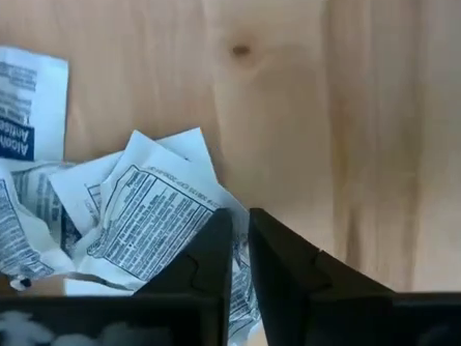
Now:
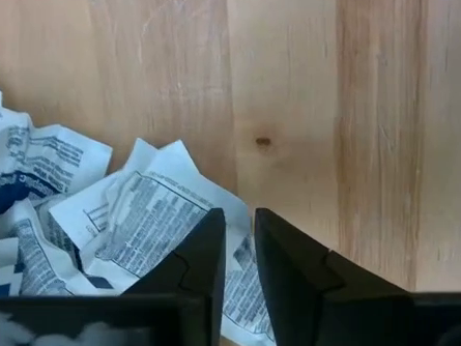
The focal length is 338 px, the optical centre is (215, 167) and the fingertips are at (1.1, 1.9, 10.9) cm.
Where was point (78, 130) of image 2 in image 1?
[26, 47]
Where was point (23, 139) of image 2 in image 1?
out of view
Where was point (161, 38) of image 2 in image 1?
out of view
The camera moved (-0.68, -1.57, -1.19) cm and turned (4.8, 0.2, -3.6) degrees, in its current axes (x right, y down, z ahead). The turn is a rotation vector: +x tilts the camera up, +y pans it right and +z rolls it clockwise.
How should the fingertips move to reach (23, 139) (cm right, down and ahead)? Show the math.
Same point in image 1: out of view, so can't triangulate
Estimated depth ≈ 10.9 cm
Right of the camera = (x - centre x) * depth / focal length = (23 - 215) * 10.9 / 338 = -6.2 cm
Down from the camera = (y - centre y) * depth / focal length = (139 - 167) * 10.9 / 338 = -0.9 cm
Offset = (right, down, depth) - fingertips = (-6.2, -0.9, 10.9) - (1.1, 1.9, 10.9) = (-7.3, -2.8, 0.0) cm
Between the fingers? no
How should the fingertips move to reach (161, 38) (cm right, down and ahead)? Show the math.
Same point in image 1: out of view, so can't triangulate
Estimated depth ≈ 10.5 cm
Right of the camera = (x - centre x) * depth / focal length = (161 - 215) * 10.5 / 338 = -1.7 cm
Down from the camera = (y - centre y) * depth / focal length = (38 - 167) * 10.5 / 338 = -4.0 cm
Offset = (right, down, depth) - fingertips = (-1.7, -4.0, 10.5) - (1.1, 1.9, 10.9) = (-2.8, -5.9, -0.4) cm
Between the fingers? no
